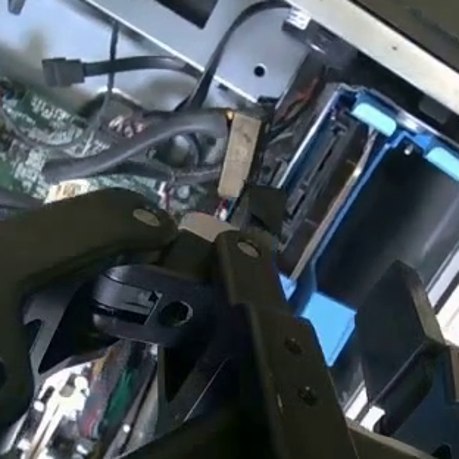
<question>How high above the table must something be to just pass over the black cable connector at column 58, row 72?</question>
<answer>0.046 metres</answer>
